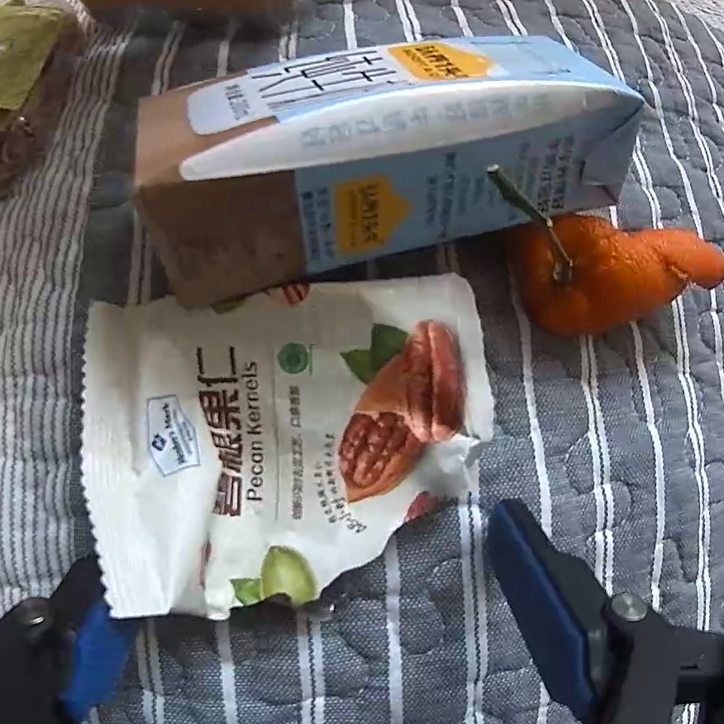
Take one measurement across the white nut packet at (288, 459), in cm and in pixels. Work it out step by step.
Physical size ~ 6.9 cm
Opposite edges: (273, 289), (302, 602)
Size in the image = sqrt((302 - 273)**2 + (602 - 289)**2) = 314 px
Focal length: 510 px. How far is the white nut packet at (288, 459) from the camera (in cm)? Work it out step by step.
Distance = focal length * physical size / size in the image = 510 * 6.9 / 314 = 11.2 cm
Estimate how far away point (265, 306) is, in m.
0.111
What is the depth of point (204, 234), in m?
0.094
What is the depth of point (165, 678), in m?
0.111
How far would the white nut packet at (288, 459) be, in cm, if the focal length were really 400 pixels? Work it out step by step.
Distance = focal length * physical size / size in the image = 400 * 6.9 / 314 = 8.8 cm
